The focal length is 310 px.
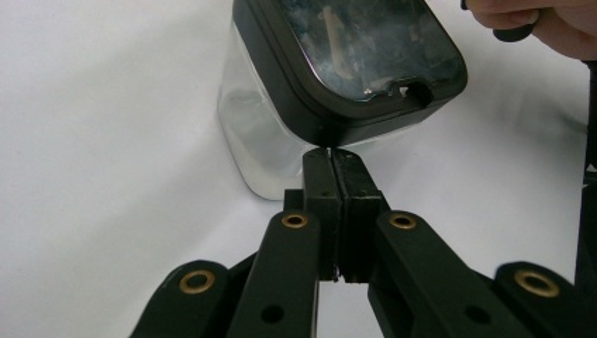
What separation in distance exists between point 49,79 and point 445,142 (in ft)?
0.790

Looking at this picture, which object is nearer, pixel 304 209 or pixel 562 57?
pixel 304 209

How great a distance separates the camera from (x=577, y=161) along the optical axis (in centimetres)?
27.0

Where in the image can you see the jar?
(256, 141)

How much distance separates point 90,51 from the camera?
0.159 m

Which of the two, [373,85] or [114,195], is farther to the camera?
[114,195]

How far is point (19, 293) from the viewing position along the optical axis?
0.110m

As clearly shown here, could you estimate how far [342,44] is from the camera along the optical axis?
8.9 centimetres

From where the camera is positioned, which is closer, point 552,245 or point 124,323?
point 124,323

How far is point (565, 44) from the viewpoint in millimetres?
192

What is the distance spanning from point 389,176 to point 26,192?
0.596 feet

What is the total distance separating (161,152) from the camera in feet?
0.489

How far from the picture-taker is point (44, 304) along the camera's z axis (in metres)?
0.111

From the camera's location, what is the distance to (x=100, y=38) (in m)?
0.164

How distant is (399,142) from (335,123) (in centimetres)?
13.3

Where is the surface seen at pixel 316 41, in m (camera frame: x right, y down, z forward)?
(0.005, -0.036, 0.086)

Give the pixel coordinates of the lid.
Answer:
(352, 64)

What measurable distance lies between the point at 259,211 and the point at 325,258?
0.077 meters

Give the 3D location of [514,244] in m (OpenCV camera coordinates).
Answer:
(0.145, 0.051, 0.202)
